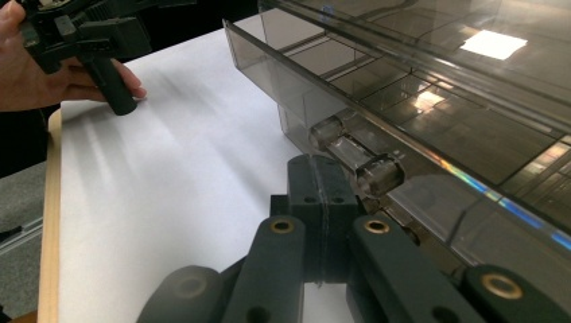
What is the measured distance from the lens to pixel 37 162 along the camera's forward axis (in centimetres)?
135.1

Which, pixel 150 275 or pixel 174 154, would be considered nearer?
pixel 150 275

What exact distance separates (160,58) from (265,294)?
16.18 inches

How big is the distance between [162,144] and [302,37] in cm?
16.7

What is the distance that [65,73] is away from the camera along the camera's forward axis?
28.7 centimetres

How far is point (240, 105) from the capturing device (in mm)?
283

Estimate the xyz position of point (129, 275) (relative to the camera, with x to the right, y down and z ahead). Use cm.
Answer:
(-9.3, 6.8, 17.4)

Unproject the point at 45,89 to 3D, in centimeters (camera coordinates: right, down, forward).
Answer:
(-23.4, -7.0, 28.3)

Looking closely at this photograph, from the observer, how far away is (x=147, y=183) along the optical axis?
22.7cm

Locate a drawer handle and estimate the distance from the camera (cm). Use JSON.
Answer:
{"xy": [353, 156], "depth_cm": 9.4}

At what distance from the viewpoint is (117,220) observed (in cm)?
20.6

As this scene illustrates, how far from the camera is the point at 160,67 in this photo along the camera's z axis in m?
0.371

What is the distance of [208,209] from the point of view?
200 millimetres

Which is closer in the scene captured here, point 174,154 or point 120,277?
point 120,277

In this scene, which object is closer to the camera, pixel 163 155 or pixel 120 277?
pixel 120 277

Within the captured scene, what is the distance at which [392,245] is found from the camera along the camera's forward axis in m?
0.060

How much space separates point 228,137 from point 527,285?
0.223 m

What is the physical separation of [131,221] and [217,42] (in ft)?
0.932
